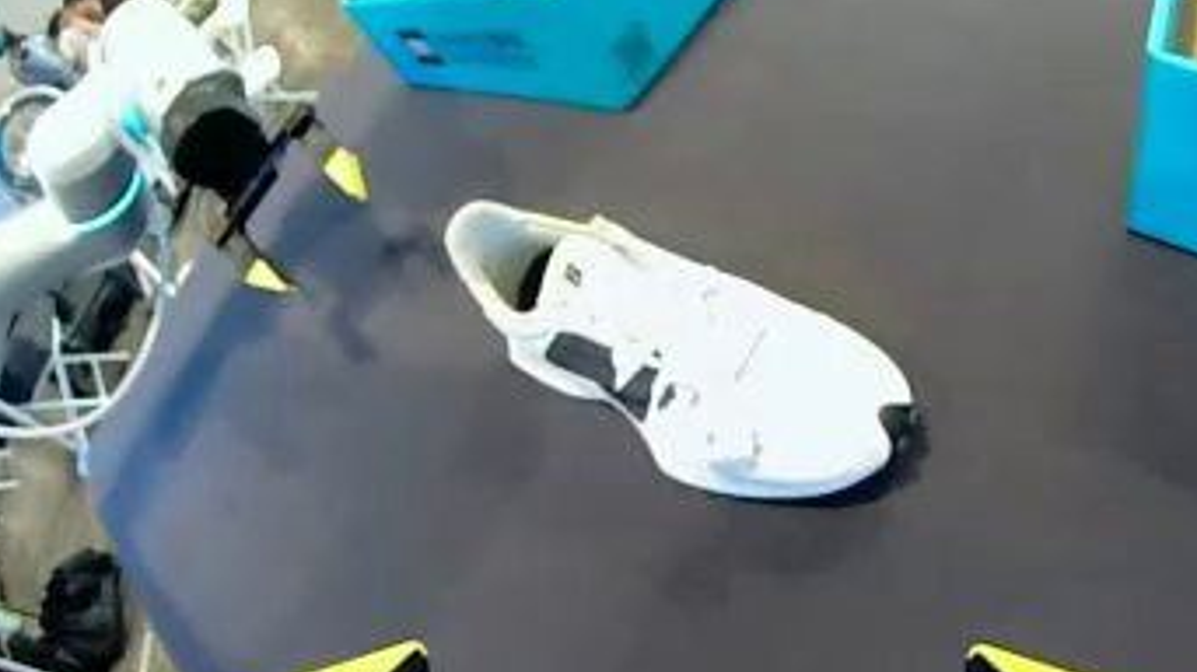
Query: Looking at the picture, what's the actual width of the shoe near [747, 390], in centimeters? Answer in JSON.
Result: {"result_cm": 9.7}
Query: depth from camera for the shoe near [747, 390]
[centimeters] Answer in JSON.
Result: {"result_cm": 37.1}
